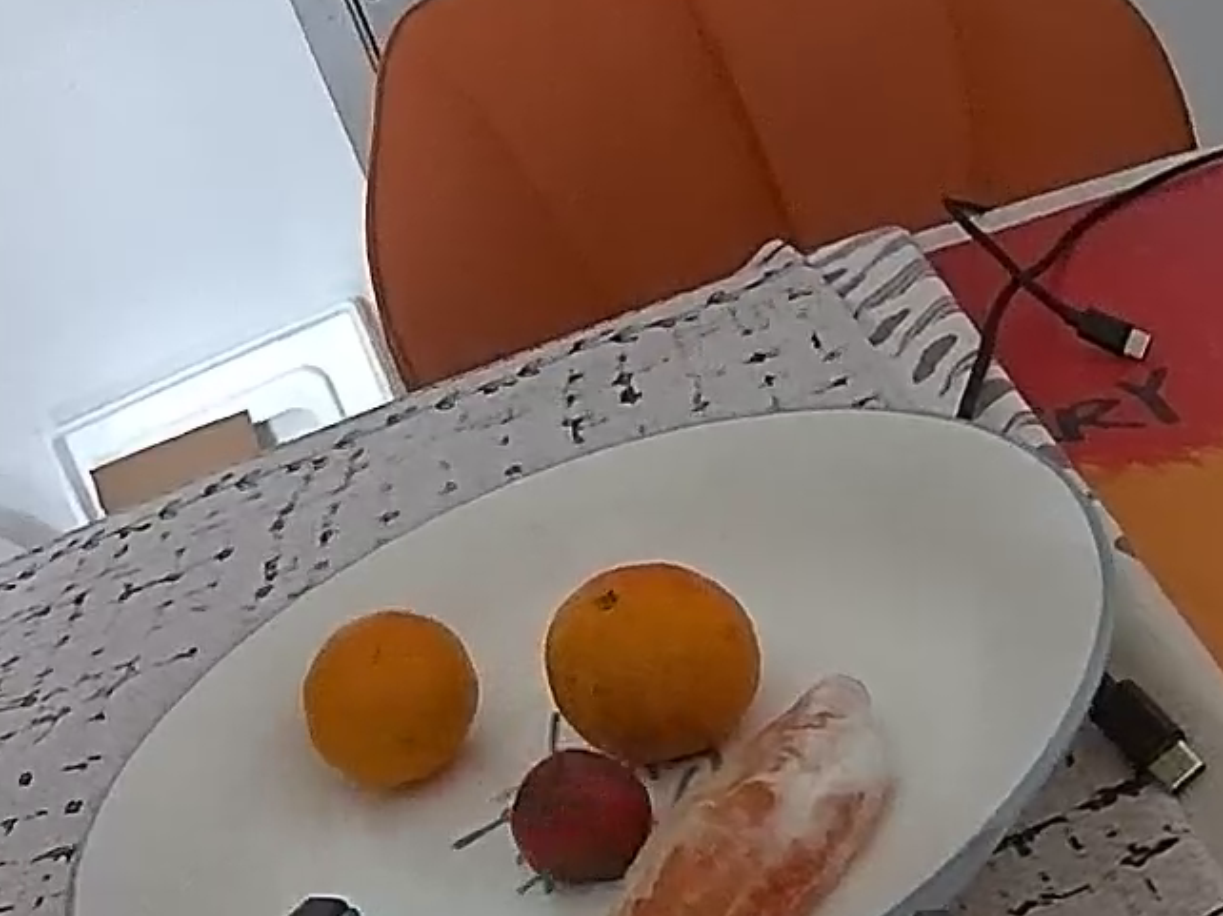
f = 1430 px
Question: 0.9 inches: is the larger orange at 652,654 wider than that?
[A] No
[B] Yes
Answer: B

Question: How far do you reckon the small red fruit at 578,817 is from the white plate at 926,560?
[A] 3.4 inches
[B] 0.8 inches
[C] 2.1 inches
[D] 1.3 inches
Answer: A

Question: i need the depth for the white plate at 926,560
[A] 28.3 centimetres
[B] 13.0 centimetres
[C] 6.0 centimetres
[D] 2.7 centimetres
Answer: A

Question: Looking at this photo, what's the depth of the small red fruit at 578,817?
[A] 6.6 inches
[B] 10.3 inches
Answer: B

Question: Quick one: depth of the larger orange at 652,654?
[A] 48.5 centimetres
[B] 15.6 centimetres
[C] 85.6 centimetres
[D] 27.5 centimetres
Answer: D

